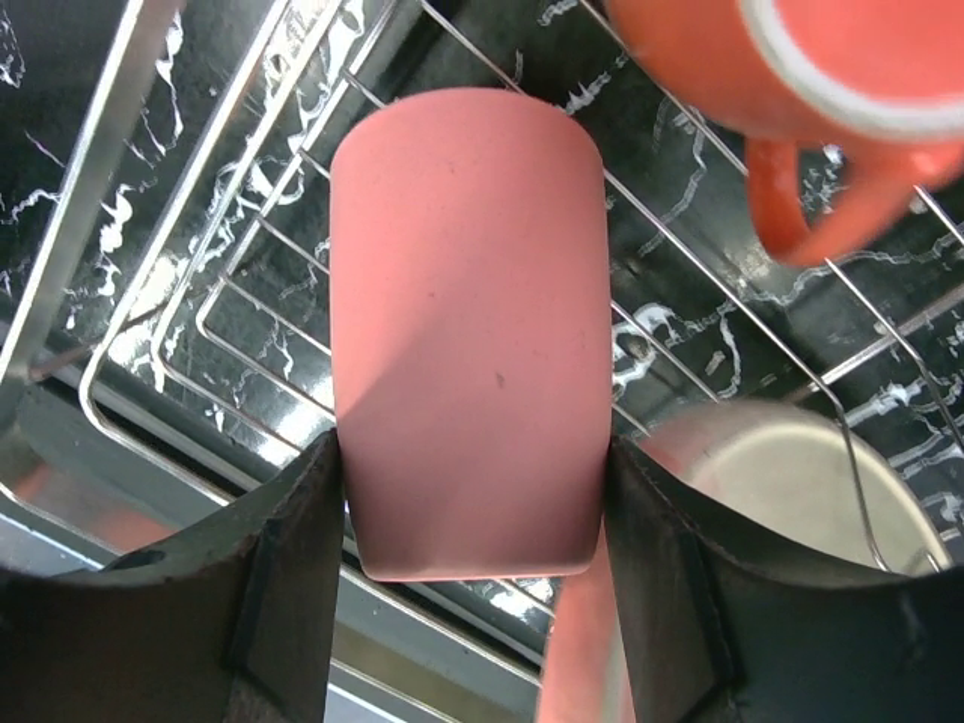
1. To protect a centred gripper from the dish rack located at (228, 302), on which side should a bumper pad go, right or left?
left
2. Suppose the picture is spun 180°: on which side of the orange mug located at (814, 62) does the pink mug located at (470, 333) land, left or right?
right
